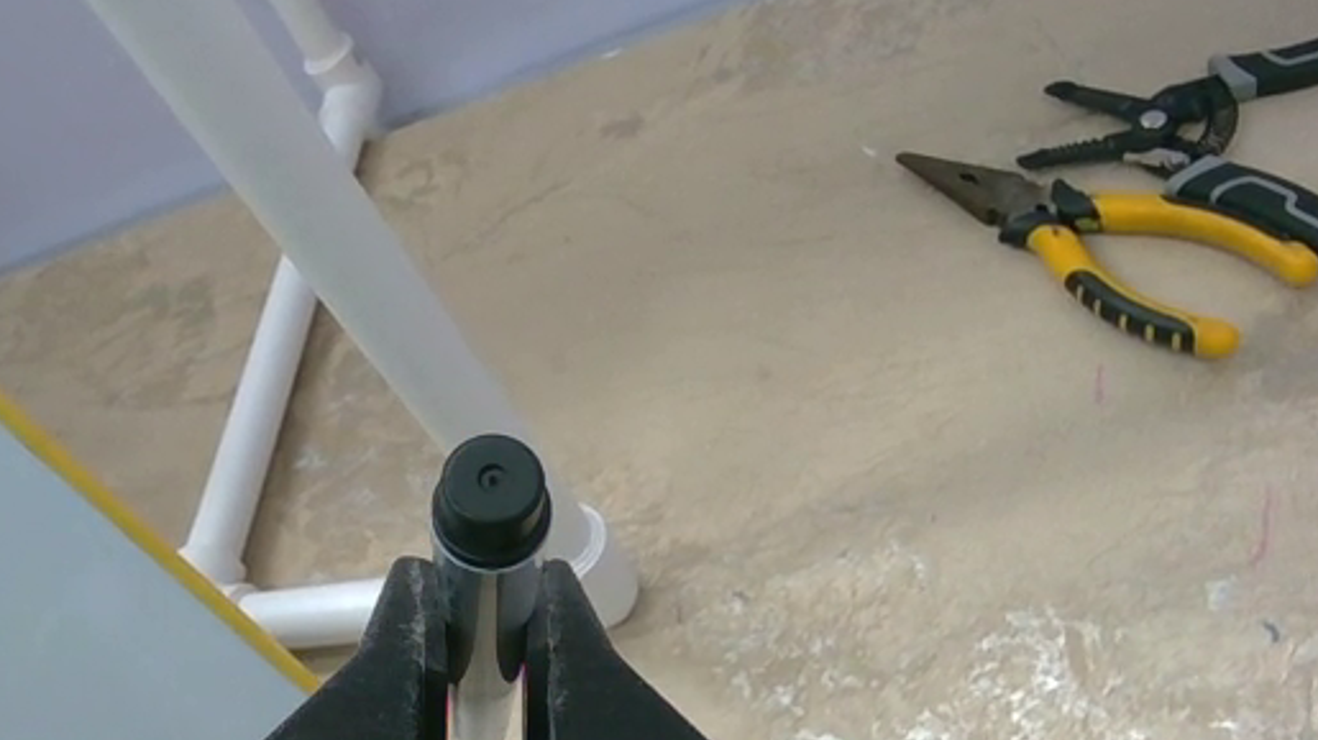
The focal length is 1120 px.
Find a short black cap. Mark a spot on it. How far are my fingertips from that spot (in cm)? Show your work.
Where the fingertips would meet: at (487, 664), depth: about 14.8 cm
Short black cap: at (492, 490), depth: about 11.3 cm
Ahead = object depth - fingertip depth = 11.3 - 14.8 = -3.5 cm
Right of the fingertips: about 0.1 cm
Down from the fingertips: about -2.4 cm
Total distance = sqrt(ahead^2 + right^2 + down^2) = sqrt((-3.5)^2 + 0.1^2 + (-2.4)^2) = 4.2 cm
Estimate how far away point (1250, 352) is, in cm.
37.2
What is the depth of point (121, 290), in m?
0.711
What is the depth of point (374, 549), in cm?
49.3
